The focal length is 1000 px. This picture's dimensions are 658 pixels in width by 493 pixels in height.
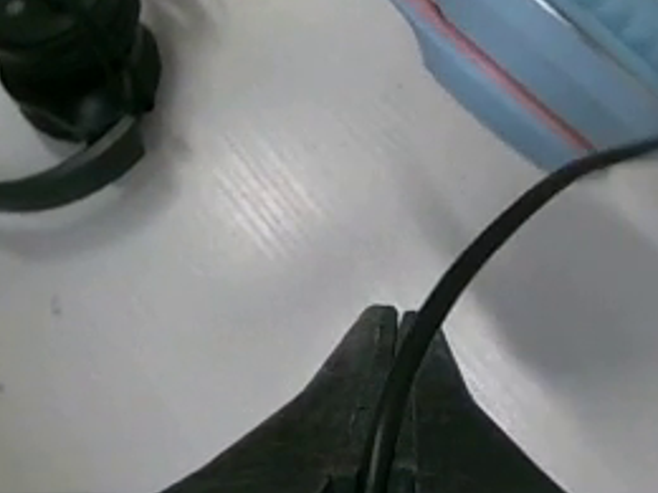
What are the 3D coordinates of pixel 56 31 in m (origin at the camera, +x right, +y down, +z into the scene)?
(-0.111, -0.089, 0.417)

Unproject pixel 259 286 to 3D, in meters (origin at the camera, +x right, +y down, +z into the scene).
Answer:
(-0.029, 0.017, 0.431)

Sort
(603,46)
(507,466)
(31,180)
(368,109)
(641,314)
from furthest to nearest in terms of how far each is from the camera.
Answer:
(368,109)
(31,180)
(641,314)
(603,46)
(507,466)

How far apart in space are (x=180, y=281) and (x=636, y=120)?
0.248 m

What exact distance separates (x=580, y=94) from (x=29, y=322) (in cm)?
28.6

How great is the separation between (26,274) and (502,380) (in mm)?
213

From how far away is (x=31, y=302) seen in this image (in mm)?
447

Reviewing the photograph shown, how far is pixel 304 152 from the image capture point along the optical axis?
17.70 inches

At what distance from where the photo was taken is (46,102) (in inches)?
17.34

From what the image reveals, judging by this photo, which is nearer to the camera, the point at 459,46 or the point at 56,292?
the point at 459,46

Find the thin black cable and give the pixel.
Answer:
(525, 206)

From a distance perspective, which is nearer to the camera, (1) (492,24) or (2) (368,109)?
(1) (492,24)

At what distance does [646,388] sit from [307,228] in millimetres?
158

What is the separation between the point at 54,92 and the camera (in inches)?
17.21

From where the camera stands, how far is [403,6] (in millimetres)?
280

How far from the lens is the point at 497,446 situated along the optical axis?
9.1 centimetres

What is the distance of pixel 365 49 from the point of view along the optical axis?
0.463 m

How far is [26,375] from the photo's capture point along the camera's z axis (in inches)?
17.17
